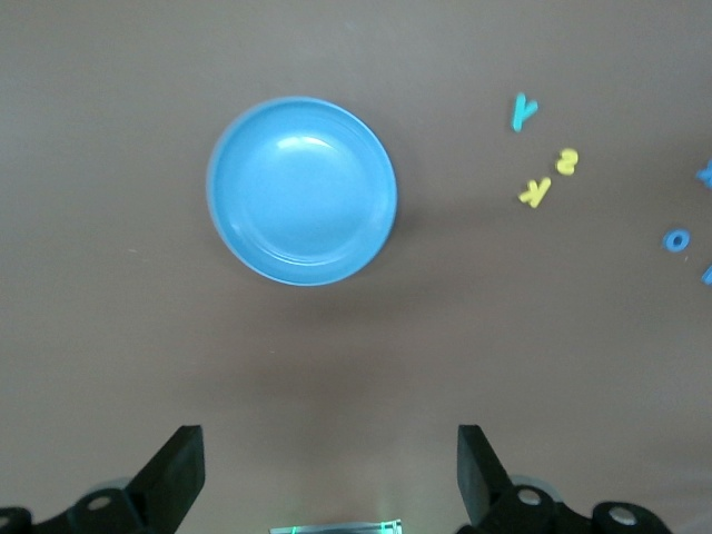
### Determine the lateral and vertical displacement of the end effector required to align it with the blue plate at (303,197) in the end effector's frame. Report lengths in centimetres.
left by 5.2 centimetres / up by 11.6 centimetres

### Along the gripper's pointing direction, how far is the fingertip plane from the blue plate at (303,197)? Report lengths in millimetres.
about 318 millimetres

